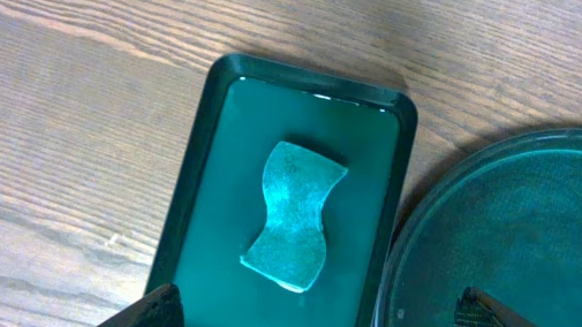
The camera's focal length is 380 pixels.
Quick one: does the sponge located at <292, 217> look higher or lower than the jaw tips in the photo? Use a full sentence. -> The sponge located at <292, 217> is higher in the photo.
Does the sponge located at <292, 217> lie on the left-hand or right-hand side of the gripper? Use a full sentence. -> To reach the sponge located at <292, 217>, the hand has to go left.
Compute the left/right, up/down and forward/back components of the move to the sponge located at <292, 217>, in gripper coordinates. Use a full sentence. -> It's 2.3 cm left, 10.3 cm down and 20.3 cm forward in the gripper's frame.
